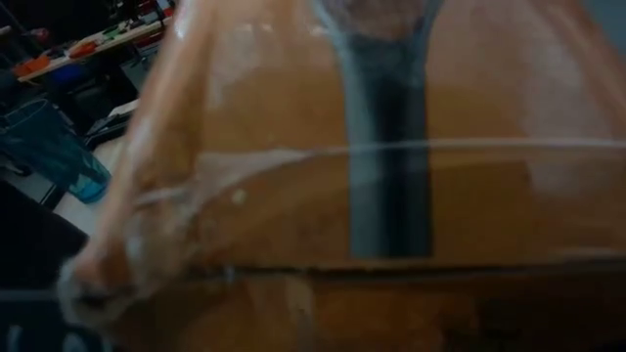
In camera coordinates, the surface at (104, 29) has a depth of 9.5ft.
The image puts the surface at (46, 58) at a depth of 8.8ft.
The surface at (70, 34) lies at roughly 9.4ft from the camera.
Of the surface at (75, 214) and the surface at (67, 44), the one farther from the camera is the surface at (67, 44).
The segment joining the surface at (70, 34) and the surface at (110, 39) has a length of 1.8ft.
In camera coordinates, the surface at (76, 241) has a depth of 1.4ft.
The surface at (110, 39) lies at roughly 8.8ft from the camera.
